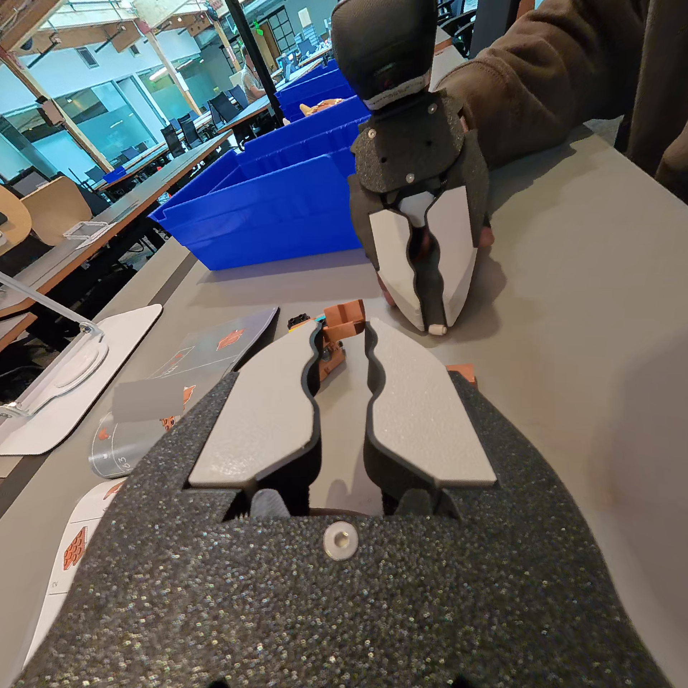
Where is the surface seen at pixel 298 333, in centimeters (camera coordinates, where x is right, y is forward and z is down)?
(-1.8, 11.5, -0.4)

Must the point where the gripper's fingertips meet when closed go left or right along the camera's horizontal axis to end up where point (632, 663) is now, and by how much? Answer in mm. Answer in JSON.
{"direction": "right", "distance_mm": 41}

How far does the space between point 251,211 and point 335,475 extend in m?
0.294

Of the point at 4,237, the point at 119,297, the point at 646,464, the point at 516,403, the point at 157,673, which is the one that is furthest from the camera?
the point at 119,297

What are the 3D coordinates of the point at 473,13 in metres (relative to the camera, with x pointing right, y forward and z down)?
(0.873, 1.951, -2.237)

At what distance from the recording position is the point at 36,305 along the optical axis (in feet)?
4.451

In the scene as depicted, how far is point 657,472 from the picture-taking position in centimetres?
12.4

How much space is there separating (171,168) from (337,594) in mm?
3243

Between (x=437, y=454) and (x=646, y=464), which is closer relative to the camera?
(x=437, y=454)

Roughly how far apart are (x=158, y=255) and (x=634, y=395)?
76.1cm

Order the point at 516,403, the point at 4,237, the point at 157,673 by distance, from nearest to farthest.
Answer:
the point at 157,673 < the point at 516,403 < the point at 4,237

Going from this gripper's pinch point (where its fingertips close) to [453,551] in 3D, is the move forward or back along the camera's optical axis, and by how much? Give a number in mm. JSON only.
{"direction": "back", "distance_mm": 96}

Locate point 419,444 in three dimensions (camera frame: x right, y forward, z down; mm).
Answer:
(18, 71, 25)

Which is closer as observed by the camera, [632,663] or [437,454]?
[632,663]

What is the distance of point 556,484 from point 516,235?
0.248 meters

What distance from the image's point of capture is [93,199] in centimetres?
268.3

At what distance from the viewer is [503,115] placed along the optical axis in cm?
26.3

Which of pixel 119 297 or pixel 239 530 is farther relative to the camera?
pixel 119 297

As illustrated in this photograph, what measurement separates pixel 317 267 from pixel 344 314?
21.7 centimetres

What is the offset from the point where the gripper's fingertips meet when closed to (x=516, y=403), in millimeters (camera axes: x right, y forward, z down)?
(98, 19, 43)

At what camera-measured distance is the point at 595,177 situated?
0.261 metres

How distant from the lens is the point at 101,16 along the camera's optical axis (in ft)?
16.288

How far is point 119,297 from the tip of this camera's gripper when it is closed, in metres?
0.576

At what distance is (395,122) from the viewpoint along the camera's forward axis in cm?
19.4

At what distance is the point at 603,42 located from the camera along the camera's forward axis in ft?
0.796

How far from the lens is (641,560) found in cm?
11.0

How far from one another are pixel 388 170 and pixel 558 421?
0.186 meters
